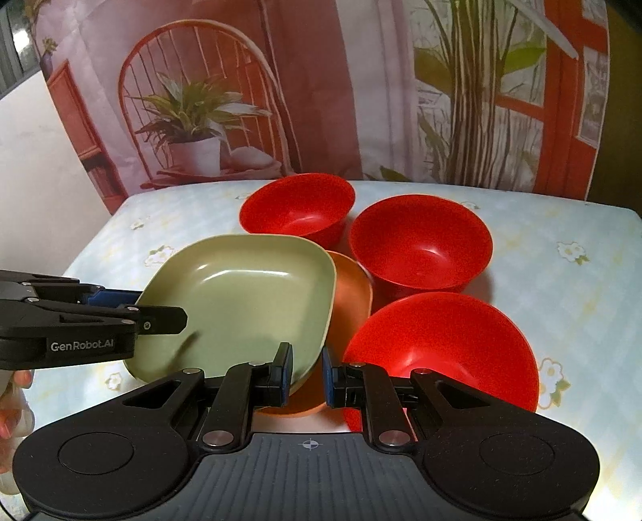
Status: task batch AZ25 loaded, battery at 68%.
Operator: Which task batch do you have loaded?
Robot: Batch AZ25
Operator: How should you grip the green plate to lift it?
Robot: Gently, by its rim
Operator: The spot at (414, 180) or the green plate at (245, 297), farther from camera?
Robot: The spot at (414, 180)
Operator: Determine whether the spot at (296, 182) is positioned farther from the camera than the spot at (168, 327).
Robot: Yes
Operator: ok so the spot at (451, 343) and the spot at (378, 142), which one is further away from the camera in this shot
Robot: The spot at (378, 142)
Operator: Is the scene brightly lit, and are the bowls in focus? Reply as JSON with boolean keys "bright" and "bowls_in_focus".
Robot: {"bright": true, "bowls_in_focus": true}
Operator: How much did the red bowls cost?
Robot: I can't tell the price of the bowls from a photo.
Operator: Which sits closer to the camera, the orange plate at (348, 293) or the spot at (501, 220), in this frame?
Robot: The orange plate at (348, 293)
